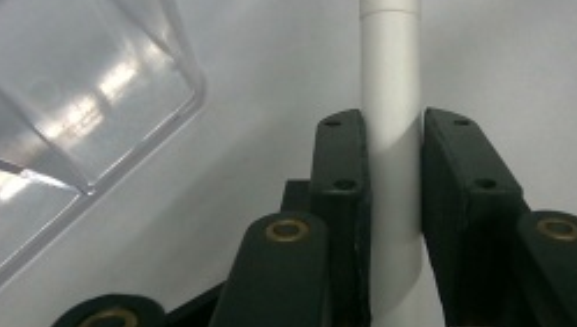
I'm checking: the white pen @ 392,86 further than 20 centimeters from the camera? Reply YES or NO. NO.
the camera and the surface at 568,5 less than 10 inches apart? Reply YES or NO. YES.
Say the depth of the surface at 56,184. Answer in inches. 5.6 inches.
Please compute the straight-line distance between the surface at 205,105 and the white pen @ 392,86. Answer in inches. 2.8 inches.
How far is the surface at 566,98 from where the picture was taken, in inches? 5.9 inches.
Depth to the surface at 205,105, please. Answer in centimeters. 14.6 centimeters.
